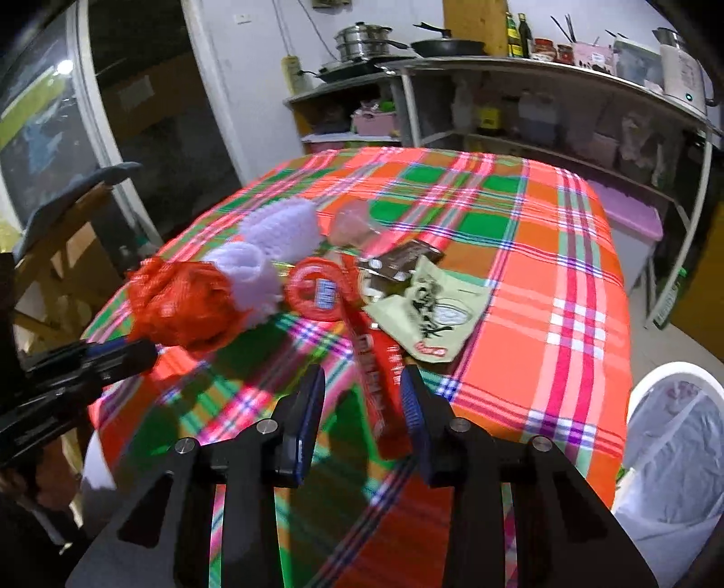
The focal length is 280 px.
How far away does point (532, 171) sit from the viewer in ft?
0.985

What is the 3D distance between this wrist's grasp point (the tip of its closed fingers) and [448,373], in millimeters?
50

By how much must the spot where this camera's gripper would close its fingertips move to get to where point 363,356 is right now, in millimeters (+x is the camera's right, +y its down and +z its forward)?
(0, -11, 6)

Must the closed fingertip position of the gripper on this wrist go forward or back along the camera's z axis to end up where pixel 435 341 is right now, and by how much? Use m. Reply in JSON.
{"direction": "forward", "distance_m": 0.020}

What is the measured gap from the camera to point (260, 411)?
0.151 m

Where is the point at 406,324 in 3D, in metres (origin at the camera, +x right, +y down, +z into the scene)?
(0.025, 0.011, 0.151)

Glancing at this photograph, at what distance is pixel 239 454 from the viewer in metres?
0.064

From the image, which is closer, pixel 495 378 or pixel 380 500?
pixel 380 500

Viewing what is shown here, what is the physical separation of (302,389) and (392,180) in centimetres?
32.3

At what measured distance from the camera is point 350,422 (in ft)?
0.449

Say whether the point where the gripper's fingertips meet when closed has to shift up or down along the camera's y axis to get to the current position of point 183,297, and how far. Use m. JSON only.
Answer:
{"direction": "up", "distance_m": 0.039}

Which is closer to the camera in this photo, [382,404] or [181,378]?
[382,404]

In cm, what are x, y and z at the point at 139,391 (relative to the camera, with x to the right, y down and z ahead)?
(-18.8, 7.4, 17.3)

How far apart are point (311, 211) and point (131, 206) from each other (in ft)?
4.448

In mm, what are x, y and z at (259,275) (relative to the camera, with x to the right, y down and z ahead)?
(-64, -18, 168)

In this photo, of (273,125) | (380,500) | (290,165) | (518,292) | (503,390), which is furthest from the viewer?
(273,125)

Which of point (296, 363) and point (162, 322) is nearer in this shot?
point (162, 322)

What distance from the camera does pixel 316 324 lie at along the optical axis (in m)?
0.192

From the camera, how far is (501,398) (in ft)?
0.416

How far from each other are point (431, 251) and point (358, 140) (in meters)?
1.138

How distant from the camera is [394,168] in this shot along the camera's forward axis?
373 mm

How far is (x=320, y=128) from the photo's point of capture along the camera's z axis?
125.5 cm

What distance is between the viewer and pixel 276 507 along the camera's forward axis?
0.107 meters

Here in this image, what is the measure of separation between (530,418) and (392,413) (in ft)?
0.245

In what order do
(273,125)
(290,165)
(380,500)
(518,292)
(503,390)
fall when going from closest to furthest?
1. (380,500)
2. (503,390)
3. (518,292)
4. (290,165)
5. (273,125)

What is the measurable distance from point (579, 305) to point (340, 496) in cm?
18.8

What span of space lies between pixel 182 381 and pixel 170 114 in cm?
206.7
